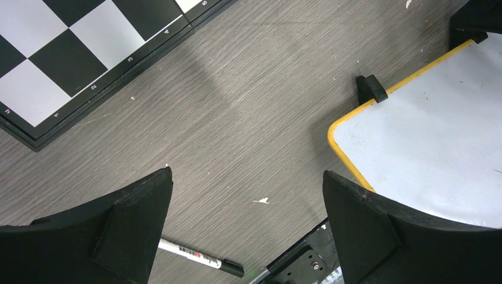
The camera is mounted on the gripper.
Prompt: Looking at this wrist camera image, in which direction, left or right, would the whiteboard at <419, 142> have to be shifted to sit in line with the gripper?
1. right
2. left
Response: 2

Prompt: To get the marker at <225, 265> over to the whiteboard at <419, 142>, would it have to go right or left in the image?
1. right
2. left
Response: 1

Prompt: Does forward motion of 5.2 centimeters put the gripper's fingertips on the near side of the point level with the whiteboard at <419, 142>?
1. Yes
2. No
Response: 1

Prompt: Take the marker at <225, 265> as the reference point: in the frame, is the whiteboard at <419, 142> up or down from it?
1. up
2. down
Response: 1

